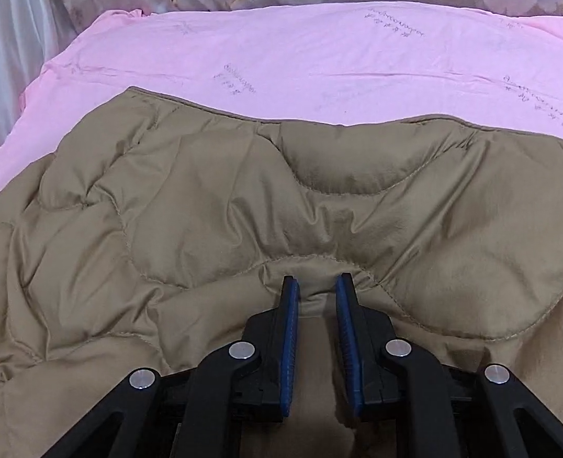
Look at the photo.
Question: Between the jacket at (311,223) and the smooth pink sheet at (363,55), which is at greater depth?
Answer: smooth pink sheet

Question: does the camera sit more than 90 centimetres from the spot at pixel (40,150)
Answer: No

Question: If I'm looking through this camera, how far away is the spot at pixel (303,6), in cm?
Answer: 46.4

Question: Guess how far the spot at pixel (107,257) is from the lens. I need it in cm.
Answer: 12.5

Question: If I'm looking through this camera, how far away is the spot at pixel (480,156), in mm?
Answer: 113

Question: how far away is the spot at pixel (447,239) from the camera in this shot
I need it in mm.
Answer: 101

